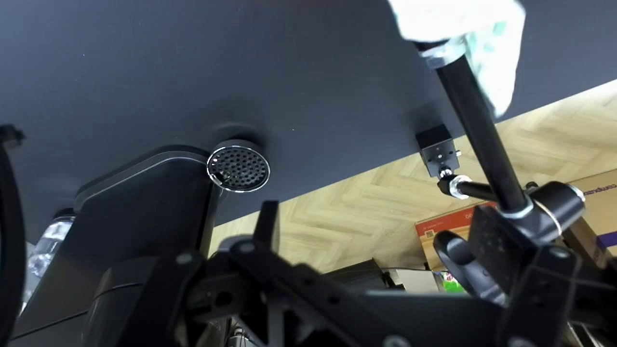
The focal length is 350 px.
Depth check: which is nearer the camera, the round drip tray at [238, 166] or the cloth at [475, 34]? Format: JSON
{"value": "cloth"}
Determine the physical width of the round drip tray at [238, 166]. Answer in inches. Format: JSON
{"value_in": 3.5}
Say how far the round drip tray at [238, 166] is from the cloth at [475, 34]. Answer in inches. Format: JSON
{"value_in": 14.5}
